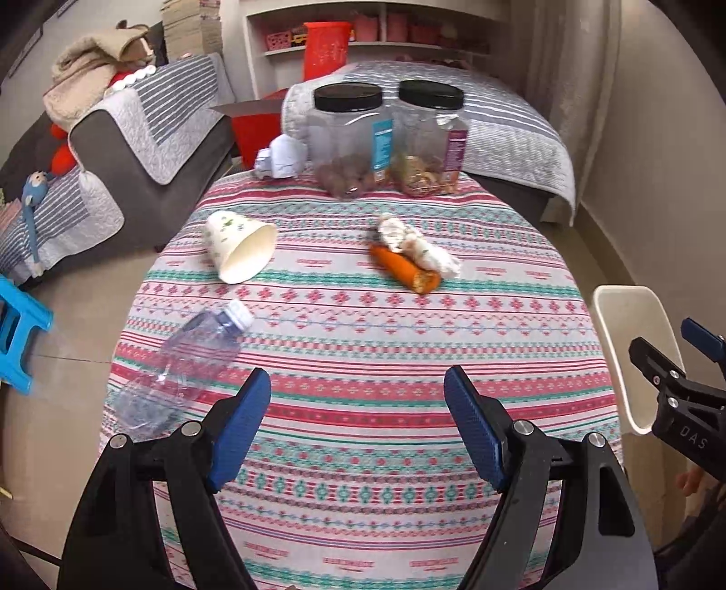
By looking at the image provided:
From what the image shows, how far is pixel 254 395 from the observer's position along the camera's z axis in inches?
3.84

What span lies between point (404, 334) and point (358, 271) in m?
0.093

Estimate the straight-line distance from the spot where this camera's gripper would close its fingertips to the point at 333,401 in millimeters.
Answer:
125

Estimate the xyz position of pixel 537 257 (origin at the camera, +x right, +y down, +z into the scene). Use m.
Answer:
(0.251, -0.060, 0.328)

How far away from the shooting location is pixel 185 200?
28.50 inches

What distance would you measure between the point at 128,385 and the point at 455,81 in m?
0.815

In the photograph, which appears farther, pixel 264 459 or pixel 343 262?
pixel 343 262

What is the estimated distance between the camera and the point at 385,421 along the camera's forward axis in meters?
0.229

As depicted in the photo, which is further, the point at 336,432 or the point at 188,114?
the point at 188,114

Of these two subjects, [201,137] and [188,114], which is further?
[201,137]

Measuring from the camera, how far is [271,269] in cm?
32.1

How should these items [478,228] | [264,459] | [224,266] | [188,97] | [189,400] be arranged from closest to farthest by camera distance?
[264,459], [189,400], [224,266], [478,228], [188,97]

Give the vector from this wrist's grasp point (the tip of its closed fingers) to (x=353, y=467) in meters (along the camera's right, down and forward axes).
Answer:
(-0.003, 0.106, 0.076)

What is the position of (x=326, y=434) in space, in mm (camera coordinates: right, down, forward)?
(-27, 116, 224)

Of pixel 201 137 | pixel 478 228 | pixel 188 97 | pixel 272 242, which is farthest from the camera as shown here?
pixel 201 137

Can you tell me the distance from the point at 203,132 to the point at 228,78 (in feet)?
1.381

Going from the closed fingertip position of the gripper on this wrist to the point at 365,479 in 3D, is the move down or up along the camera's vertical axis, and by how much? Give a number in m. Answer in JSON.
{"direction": "down", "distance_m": 0.115}

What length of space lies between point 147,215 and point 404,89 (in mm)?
723

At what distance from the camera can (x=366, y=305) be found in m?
0.296

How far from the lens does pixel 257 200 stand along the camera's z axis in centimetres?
40.0

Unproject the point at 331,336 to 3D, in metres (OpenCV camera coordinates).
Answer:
(-0.025, 0.036, 0.277)

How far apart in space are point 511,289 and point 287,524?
1.117ft

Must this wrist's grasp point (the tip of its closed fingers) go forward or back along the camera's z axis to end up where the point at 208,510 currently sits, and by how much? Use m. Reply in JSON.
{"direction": "back", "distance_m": 0.087}

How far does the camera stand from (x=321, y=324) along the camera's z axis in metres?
0.284

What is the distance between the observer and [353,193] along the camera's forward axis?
388mm

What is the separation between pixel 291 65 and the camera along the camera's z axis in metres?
0.908

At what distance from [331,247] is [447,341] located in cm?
17.7
